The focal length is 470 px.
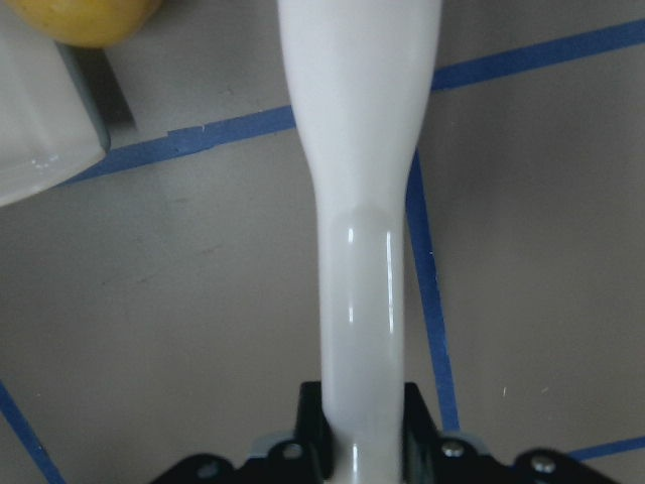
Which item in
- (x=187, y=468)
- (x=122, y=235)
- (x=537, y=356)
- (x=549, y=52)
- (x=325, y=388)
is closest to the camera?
(x=187, y=468)

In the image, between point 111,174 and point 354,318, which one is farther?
point 111,174

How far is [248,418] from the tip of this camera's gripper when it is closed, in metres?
0.13

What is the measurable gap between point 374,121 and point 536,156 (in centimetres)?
13.8

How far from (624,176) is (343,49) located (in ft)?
0.59

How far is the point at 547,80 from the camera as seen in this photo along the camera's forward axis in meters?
0.21

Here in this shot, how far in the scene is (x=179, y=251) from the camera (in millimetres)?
229

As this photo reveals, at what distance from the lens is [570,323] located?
0.831 ft

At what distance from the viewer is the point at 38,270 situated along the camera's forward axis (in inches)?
8.99

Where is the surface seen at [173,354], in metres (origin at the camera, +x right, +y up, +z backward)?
(-0.083, -0.062, -0.251)

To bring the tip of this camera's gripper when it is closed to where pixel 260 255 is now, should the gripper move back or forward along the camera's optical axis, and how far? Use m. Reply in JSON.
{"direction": "forward", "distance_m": 0.072}

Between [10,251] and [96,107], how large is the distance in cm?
8.6

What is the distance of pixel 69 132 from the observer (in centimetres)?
20.0

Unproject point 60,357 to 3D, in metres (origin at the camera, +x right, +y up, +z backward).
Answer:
(-0.143, -0.063, -0.248)

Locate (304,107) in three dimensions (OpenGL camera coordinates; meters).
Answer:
(-0.006, 0.034, -0.119)

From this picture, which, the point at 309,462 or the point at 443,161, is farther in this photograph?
the point at 443,161

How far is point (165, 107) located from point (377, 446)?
0.16m

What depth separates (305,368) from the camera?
0.26 m

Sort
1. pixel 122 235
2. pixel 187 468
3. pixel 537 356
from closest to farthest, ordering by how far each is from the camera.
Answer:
pixel 187 468
pixel 122 235
pixel 537 356

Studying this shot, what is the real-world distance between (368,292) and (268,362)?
15.3cm

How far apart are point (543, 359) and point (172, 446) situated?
0.724 feet

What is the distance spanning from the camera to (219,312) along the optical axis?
243 millimetres

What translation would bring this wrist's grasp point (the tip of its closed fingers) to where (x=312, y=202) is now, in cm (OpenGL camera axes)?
(-1.8, 7.8, -6.3)

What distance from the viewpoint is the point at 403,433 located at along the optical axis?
0.14 m

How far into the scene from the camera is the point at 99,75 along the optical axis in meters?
0.20

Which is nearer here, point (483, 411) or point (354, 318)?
point (354, 318)

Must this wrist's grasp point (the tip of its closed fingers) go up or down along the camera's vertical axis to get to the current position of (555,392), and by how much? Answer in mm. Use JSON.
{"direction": "down", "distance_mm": 30}
